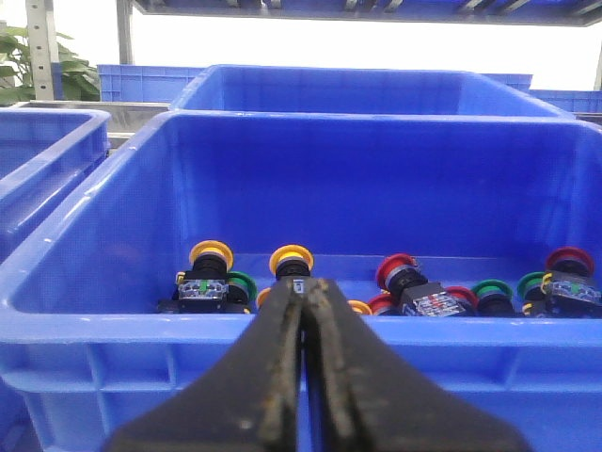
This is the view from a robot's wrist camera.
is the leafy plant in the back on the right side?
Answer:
no, the leafy plant is in the back on the left side.
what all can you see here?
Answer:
there are blue plastic bins, black parts with round yellow, red and green tops, some green leaves, metal shelving and a dark blurry gripper up front.
Find the distance between the red button seen at (397, 273) and the camera. (in inches) No need to be exact. Digits only.
Answer:
17
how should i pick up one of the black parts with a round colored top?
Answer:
reach in from above, past the bin's rim, and grip it gently around its black body.
